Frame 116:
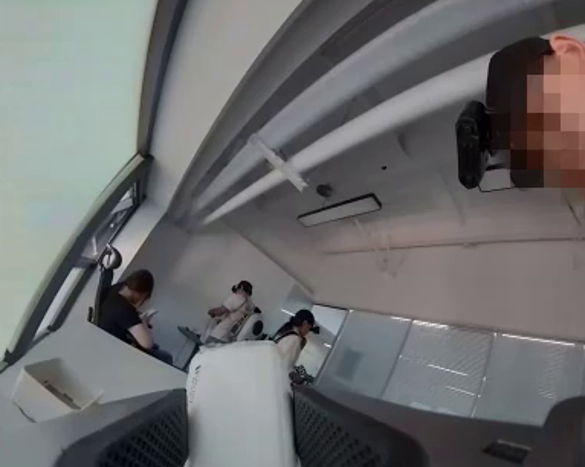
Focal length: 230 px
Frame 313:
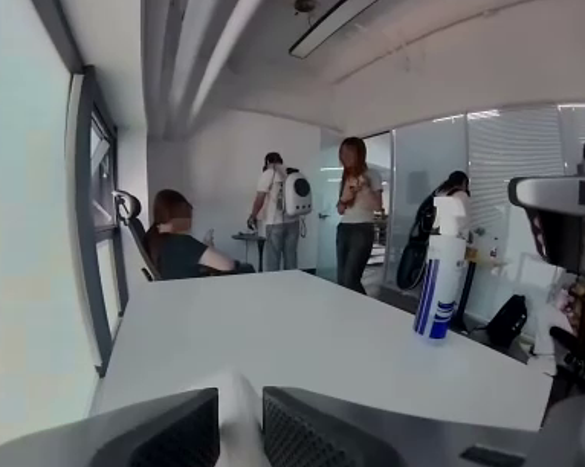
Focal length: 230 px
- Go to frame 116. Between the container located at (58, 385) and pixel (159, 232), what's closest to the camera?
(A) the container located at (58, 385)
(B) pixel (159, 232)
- A
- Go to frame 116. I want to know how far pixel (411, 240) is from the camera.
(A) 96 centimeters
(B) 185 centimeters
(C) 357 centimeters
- C
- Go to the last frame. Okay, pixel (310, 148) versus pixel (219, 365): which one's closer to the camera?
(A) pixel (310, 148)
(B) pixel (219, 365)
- B
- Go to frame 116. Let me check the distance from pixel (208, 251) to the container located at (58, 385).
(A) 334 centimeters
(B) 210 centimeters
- A
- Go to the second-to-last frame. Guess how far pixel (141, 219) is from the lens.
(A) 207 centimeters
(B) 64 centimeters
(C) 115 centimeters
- A
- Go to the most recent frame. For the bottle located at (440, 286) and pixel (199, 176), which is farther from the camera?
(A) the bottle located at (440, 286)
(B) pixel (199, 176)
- B
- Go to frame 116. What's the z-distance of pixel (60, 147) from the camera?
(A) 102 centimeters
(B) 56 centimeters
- B
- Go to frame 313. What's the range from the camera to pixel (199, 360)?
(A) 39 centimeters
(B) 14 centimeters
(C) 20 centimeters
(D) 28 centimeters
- D
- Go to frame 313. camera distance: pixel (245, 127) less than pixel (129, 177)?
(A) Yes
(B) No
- B
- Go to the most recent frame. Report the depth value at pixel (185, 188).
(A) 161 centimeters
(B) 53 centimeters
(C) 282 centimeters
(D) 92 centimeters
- C
